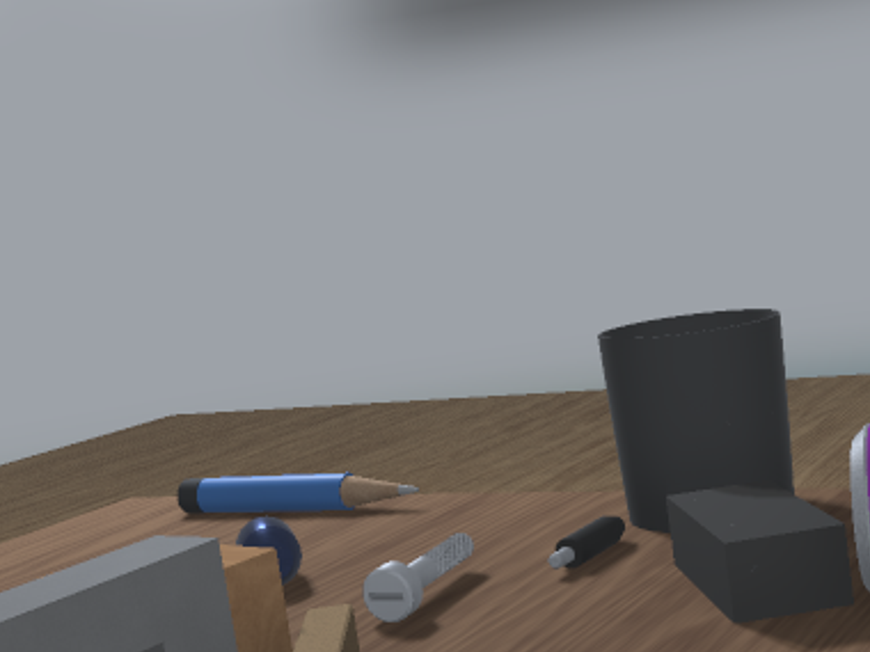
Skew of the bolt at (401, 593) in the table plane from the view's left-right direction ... 65°
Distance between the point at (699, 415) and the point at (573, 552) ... 0.07 metres
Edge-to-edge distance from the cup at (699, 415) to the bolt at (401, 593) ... 0.07 metres
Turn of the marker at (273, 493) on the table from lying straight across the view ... 30°
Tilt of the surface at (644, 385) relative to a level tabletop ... 88°
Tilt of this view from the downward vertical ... 85°
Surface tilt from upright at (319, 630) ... 90°
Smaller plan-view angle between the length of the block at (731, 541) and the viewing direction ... 4°
